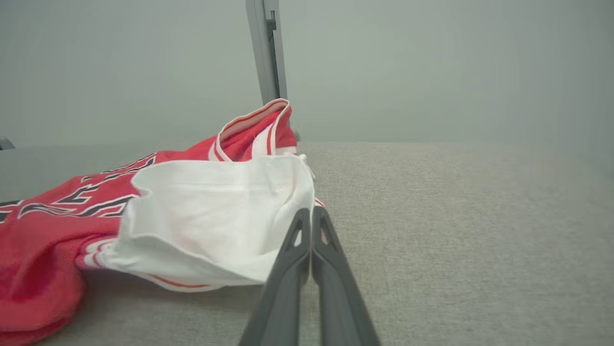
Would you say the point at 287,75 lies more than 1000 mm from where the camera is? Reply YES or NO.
NO
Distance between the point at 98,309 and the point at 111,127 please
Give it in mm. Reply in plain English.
It's about 758 mm.
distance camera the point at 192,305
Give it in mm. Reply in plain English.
Roughly 145 mm.
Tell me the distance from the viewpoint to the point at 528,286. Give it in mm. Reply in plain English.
It's 152 mm away.
